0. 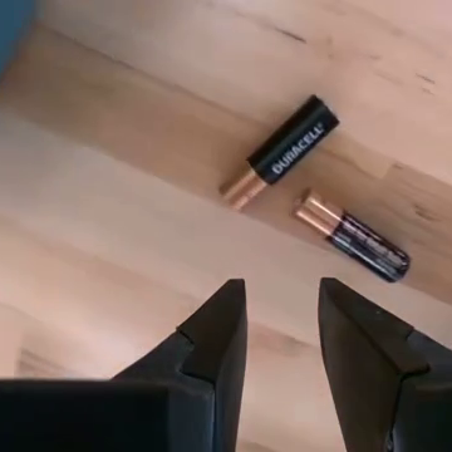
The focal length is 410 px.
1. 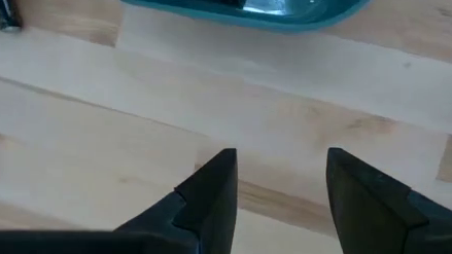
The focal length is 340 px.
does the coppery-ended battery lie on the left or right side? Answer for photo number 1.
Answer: left
